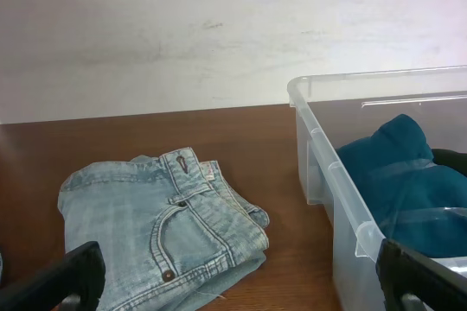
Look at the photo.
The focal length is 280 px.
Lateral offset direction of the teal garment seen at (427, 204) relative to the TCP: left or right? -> right
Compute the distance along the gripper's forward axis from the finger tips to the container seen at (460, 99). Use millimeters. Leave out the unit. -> 283
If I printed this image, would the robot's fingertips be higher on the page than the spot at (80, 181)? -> no
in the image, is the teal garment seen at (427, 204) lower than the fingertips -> no
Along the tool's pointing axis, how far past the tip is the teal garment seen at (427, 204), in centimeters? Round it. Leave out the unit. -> 13
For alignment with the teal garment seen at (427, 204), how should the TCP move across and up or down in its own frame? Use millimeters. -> right by 166, down by 76
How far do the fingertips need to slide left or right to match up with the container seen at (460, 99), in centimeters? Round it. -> right by 28
